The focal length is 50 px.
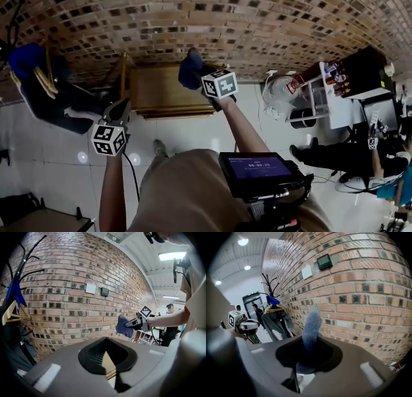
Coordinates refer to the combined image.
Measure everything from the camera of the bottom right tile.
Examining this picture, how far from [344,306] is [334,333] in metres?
0.263

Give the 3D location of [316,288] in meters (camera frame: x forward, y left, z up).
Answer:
(0.333, -0.059, 0.180)

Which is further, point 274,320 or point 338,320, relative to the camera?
point 274,320

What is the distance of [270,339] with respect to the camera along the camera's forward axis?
164.3 cm

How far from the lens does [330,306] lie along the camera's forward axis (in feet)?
1.069

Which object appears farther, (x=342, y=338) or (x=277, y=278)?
(x=277, y=278)

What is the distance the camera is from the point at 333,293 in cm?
27.3

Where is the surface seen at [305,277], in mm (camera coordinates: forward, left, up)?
(339, 26, 287)

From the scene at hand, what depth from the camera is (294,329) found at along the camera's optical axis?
1.068m

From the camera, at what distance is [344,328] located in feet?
1.028

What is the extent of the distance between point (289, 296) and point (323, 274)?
1.773ft

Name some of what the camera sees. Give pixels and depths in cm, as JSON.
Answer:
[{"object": "cloth", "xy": [312, 325], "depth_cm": 9.2}]

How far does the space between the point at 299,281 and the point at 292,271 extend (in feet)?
0.507

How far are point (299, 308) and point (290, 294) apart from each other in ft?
0.763

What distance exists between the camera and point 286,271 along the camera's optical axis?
1.523 ft

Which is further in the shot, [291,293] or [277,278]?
[277,278]

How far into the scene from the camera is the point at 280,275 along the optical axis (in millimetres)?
593

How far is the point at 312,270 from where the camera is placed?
28.2 centimetres
